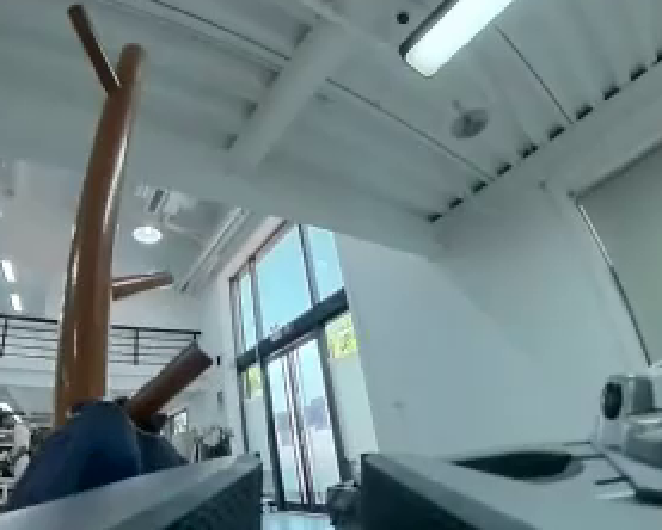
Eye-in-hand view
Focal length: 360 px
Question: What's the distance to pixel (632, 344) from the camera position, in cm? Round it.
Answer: about 204 cm

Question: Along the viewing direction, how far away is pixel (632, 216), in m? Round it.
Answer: about 2.20 m

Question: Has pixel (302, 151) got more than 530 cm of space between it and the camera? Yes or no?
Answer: no

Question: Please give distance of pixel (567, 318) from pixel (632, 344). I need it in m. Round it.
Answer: about 0.49 m

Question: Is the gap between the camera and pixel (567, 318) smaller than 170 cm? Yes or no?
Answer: no

